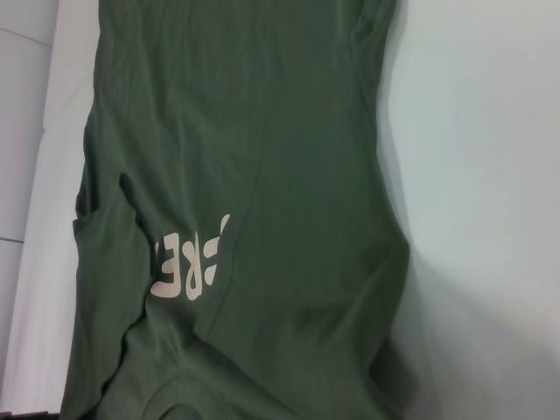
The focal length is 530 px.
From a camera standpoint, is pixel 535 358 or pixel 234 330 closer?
pixel 535 358

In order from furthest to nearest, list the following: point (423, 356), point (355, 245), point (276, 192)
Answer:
point (276, 192) > point (355, 245) > point (423, 356)

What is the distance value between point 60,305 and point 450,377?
58.8 cm

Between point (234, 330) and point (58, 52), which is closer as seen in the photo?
point (234, 330)

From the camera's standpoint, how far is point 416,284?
25.2 centimetres

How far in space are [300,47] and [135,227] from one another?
9.84 inches

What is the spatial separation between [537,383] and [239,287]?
191 millimetres

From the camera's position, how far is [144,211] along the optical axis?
0.50 meters

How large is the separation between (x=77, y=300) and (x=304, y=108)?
38.4cm

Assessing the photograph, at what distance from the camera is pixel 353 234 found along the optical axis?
28.1 centimetres

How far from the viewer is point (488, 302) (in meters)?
0.22

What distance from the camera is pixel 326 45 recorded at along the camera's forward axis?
1.072ft

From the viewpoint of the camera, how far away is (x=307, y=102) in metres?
0.33

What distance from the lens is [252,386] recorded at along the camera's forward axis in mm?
315

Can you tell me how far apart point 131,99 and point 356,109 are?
1.224 ft

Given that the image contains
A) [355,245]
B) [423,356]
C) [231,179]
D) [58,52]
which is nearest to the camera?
[423,356]

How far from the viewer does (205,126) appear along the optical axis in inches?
17.22

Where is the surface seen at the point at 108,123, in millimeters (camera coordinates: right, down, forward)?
(-213, -108, 644)

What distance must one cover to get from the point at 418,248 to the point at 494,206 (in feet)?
0.14

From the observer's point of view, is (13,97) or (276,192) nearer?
(276,192)

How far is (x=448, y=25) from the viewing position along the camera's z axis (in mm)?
266

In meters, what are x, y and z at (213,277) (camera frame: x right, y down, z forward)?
(-0.050, 0.046, 0.376)

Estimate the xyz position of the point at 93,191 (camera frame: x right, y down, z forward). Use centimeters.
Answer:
(-23.0, -2.6, 63.8)
